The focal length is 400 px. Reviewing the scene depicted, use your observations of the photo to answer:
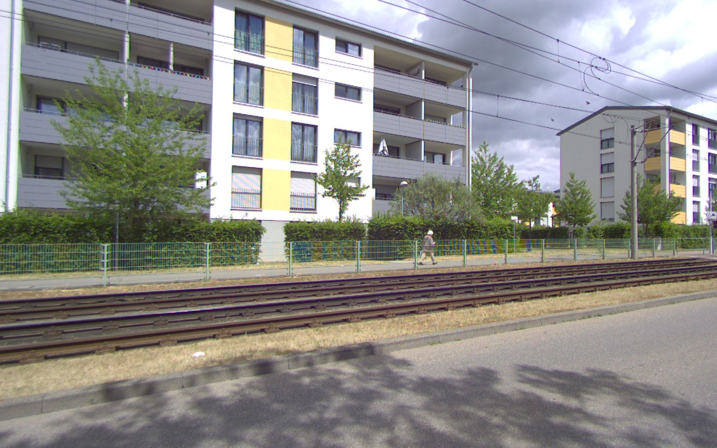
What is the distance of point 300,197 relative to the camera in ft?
76.9

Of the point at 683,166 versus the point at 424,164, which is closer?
the point at 424,164

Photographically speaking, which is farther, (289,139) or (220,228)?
(289,139)

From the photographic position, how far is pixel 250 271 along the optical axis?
43.8ft

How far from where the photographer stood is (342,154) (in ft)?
66.9

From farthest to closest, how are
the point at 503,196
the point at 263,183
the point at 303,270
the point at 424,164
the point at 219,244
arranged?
1. the point at 503,196
2. the point at 424,164
3. the point at 263,183
4. the point at 219,244
5. the point at 303,270

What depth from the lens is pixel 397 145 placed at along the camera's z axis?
1152 inches

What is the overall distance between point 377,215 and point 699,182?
42.8 meters

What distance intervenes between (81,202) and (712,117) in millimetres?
60117

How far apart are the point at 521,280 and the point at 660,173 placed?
130ft

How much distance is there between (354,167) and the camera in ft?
81.9

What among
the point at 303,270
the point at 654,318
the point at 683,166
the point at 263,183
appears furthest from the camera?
the point at 683,166

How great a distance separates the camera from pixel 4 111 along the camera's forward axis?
666 inches

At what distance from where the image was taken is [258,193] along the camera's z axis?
72.8 feet

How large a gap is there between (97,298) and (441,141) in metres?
24.4

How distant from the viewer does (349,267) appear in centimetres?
1416

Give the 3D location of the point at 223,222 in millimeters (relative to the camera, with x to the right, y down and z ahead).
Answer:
(-5705, -52, 17004)

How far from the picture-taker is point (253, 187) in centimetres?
2207

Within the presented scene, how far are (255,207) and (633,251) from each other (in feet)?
71.1

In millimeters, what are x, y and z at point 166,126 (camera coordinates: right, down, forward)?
(-7711, -3771, 16186)

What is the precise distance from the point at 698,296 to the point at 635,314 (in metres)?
3.09

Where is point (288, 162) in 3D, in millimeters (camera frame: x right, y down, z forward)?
(-3984, -3339, 22852)

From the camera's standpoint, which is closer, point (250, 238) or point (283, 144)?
point (250, 238)
